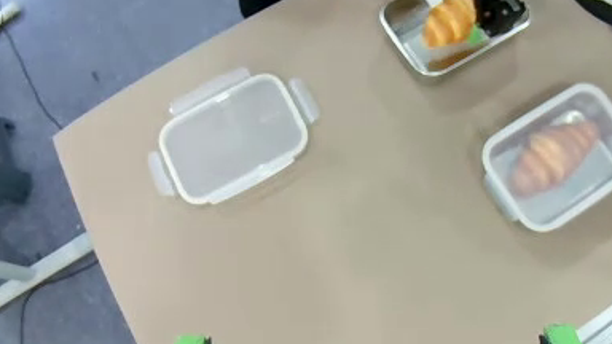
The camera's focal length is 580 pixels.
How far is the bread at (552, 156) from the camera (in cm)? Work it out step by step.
Physical size ≈ 7.1 cm
Opposite edges: (531, 135), (571, 175)
Size in pixels = √((571 - 531)² + (175 - 135)²) = 57 px
Distance from the camera = focal length × physical size / size in pixels = 580 × 7.1 / 57 = 72.2 cm
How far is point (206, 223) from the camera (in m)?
0.724
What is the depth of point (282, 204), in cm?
72.9
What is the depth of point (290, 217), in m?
0.725
